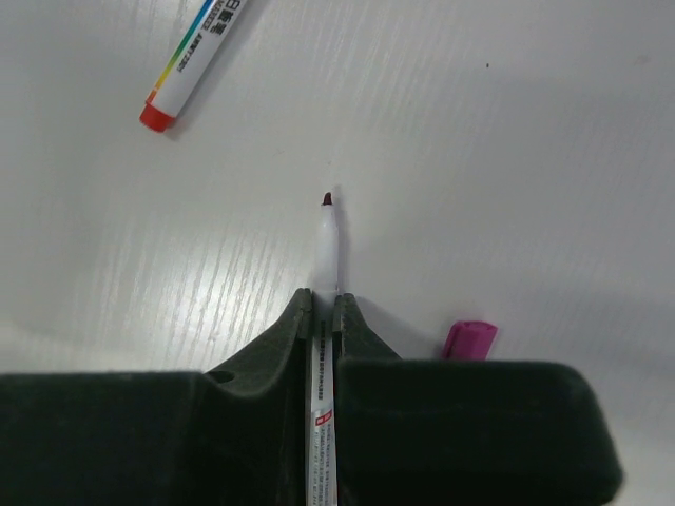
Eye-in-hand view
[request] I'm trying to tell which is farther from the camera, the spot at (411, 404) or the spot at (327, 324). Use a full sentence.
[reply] From the camera's viewpoint, the farther of the spot at (411, 404) and the spot at (327, 324) is the spot at (327, 324).
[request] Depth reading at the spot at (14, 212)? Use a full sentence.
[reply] Along the camera's viewing axis, the spot at (14, 212) is 15.8 centimetres out.
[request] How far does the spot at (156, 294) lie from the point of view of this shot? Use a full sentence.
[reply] The spot at (156, 294) sits 16.0 centimetres from the camera.
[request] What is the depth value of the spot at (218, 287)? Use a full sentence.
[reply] Relative to the camera, the spot at (218, 287) sits at a depth of 15.7 centimetres.
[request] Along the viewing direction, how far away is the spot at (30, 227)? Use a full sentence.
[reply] The picture puts the spot at (30, 227) at a depth of 15.9 centimetres.
